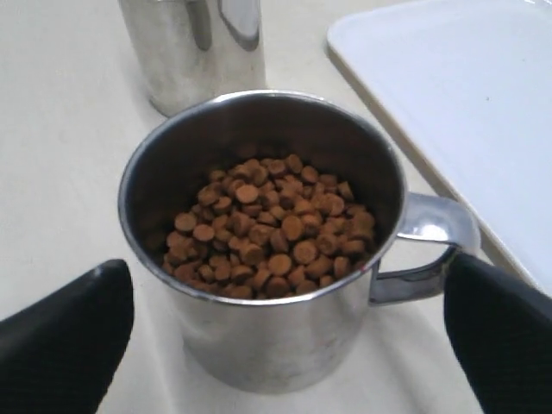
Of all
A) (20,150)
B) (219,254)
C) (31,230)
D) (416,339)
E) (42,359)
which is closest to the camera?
(42,359)

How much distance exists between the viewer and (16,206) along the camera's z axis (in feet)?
0.76

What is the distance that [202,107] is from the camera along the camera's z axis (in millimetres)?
149

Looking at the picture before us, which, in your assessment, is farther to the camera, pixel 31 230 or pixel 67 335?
pixel 31 230

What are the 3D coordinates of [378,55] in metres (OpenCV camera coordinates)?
(0.078, -0.101, 0.323)

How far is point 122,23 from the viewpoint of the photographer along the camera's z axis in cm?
36.9

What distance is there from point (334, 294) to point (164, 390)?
98 mm

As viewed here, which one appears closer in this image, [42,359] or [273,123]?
[42,359]

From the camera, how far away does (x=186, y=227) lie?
0.497 feet

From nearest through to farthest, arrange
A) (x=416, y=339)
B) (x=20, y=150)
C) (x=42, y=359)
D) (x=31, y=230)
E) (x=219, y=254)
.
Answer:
(x=42, y=359)
(x=219, y=254)
(x=416, y=339)
(x=31, y=230)
(x=20, y=150)

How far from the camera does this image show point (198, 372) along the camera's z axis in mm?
172

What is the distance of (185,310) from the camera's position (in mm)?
122

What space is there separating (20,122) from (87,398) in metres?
0.24

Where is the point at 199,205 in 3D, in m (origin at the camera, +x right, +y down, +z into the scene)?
(-0.029, 0.006, 0.160)

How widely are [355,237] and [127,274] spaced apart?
7.3cm

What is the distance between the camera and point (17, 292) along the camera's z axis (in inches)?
7.71

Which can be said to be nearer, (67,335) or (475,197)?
(67,335)

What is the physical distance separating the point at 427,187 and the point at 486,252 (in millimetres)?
47

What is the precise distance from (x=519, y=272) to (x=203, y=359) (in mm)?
144

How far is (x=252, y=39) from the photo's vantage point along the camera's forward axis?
0.808 feet

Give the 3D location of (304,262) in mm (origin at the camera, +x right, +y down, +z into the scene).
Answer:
(9, 24, 138)

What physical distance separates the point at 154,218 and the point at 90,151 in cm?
13.8

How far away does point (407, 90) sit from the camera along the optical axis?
294 mm
